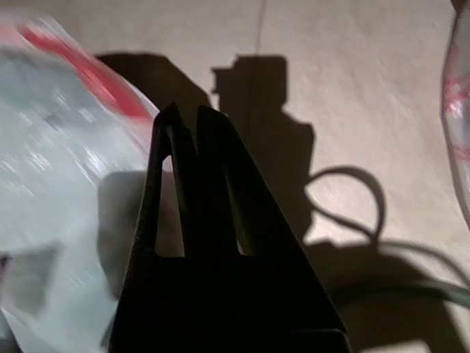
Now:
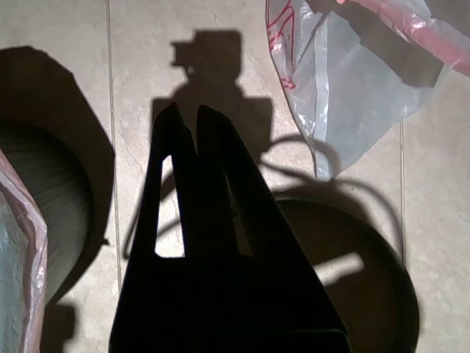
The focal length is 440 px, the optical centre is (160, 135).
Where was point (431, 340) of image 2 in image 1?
out of view
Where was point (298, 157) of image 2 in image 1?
[455, 239]
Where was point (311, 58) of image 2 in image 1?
out of view
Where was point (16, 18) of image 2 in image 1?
[156, 28]
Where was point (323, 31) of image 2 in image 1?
out of view
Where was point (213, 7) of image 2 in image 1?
[381, 51]
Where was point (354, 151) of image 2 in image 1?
out of view
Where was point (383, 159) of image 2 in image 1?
out of view
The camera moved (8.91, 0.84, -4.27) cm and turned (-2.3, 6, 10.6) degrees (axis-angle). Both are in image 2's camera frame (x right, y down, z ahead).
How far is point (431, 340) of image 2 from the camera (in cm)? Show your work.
Match in image 1: out of view, so can't triangulate
Estimated depth: about 45.6 cm
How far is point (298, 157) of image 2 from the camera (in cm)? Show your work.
Match in image 1: (455, 239)
Lens distortion: small
With the camera's turn undone = (455, 239) rotated by (2.3, -6, -10.6) degrees = (402, 167)
Shift in x = 402 - 298 = 104 px
Pixels from centre = 402 - 160 = 242 px
Depth = (focal length * move right - pixels from centre * move ahead) / shift = (440 * 8.91 - 242 * (-4.27)) / 104 = (3920.4 - (-1033.34)) / 104 = 4953.74 / 104 = 47.6 cm
